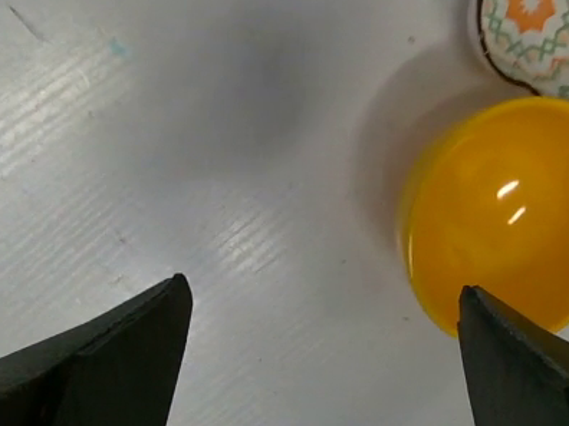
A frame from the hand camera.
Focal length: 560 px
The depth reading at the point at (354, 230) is 0.28 metres.
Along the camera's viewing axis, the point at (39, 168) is 0.24 metres out.
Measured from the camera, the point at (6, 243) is 0.25 metres away.
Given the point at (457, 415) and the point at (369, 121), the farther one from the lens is the point at (457, 415).
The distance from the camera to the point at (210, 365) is 0.28 metres.
